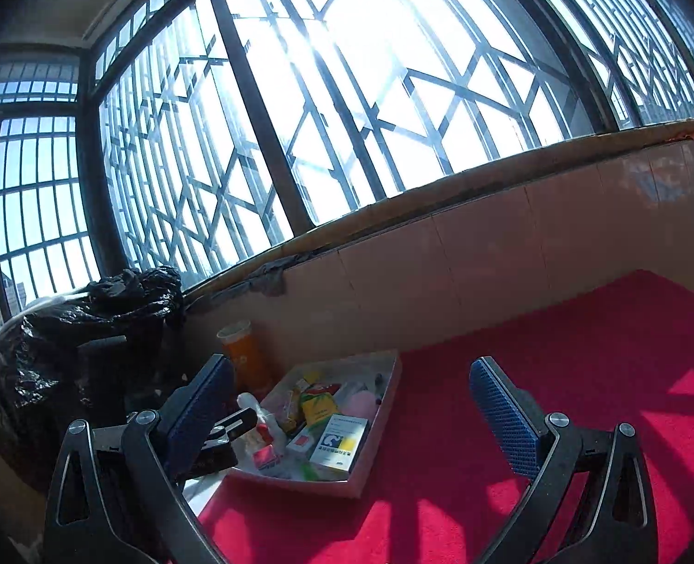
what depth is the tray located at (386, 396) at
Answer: 15.9 inches
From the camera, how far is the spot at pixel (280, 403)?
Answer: 17.2 inches
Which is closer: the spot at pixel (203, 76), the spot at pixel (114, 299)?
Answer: The spot at pixel (114, 299)
